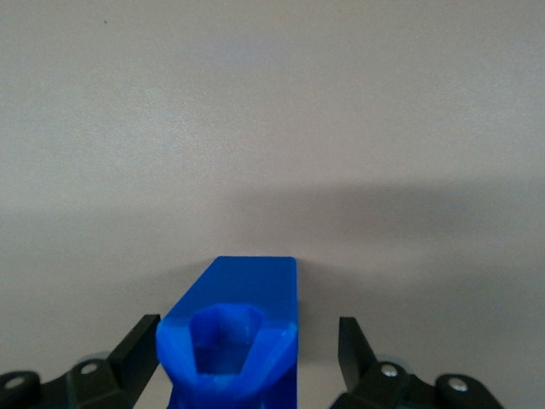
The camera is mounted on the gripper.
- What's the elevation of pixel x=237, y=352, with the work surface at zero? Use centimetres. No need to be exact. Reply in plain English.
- Its height is 7 centimetres.
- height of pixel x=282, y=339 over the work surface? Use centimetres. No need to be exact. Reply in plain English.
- It's 8 centimetres up.
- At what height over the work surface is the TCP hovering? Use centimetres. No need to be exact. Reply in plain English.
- The tips are 3 centimetres up.
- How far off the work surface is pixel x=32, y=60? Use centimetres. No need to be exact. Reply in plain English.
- It's 0 centimetres up.
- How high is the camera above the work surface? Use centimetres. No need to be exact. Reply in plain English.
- It's 18 centimetres up.
